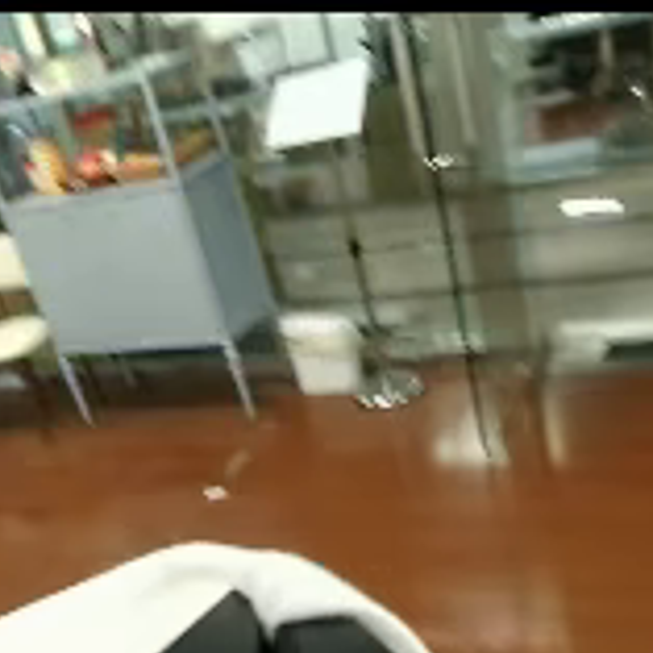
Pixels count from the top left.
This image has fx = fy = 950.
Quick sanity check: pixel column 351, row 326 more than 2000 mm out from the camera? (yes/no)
yes
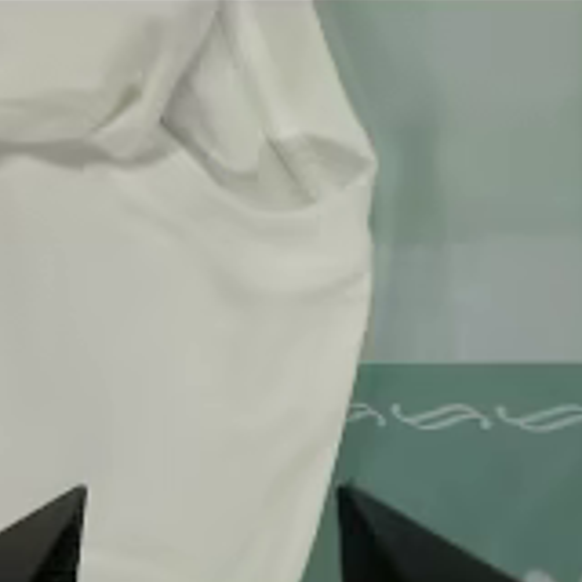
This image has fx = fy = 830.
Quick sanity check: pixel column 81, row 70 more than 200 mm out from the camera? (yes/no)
yes
